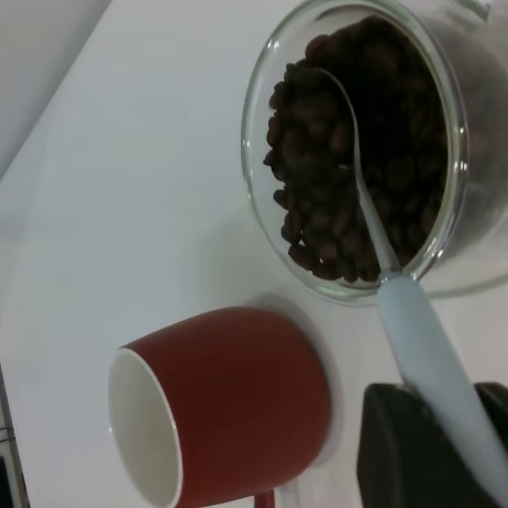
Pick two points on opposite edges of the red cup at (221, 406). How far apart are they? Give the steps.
True span ≈ 11.2 cm
Opposite edges: (115, 439), (324, 375)
Span in the image = sqrt((324 - 115)^2 + (439 - 375)^2) = 219 px
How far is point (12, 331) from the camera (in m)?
0.83
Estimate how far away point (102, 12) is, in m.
0.50
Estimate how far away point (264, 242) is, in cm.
35.6
